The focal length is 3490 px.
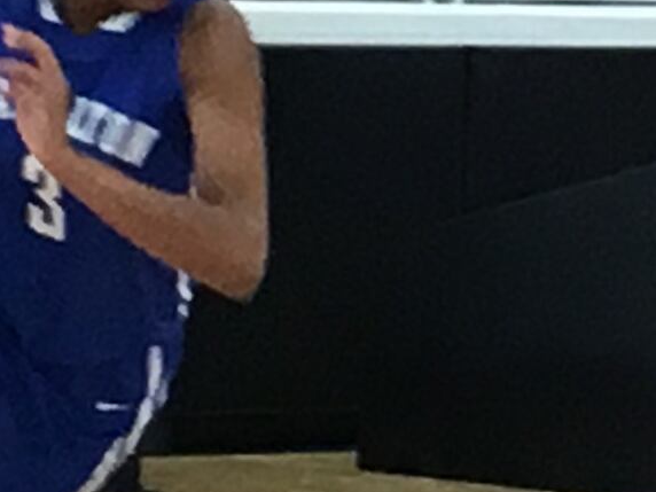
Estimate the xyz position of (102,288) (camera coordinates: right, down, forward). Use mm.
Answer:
(-295, 56, 4614)

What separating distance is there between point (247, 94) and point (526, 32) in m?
6.09

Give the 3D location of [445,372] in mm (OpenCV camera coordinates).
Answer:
(349, 375, 10385)

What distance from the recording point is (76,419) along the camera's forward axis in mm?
4615

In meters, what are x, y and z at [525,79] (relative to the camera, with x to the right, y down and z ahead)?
(0.61, -0.51, 10.74)

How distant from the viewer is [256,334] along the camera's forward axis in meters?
10.6

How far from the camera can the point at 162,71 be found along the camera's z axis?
15.2 feet

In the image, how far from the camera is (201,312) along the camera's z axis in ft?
34.3

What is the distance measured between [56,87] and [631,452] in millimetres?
5659

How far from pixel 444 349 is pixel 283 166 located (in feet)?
2.42

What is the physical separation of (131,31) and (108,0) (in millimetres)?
64

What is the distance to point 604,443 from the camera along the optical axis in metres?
9.86

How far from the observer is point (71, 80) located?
463 centimetres

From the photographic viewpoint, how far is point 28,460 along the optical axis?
4.61 metres

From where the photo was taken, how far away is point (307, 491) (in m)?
9.87

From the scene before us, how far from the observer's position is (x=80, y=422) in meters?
4.62

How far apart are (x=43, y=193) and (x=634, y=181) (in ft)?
17.5

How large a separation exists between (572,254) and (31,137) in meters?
5.81
